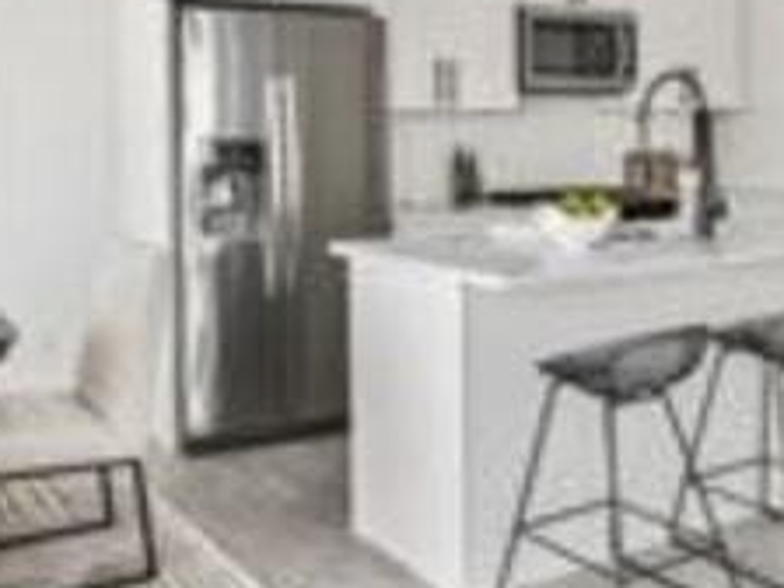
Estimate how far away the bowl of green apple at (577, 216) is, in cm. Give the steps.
Endpoints: (534, 219), (619, 219)
Actual size ≈ 25.0 cm
Size in the image = 619 - 534 = 85 px
Focal length ≈ 1140 px
Depth = focal length · actual size / size in the image = 1140 · 25.0 / 85 = 335.3 cm
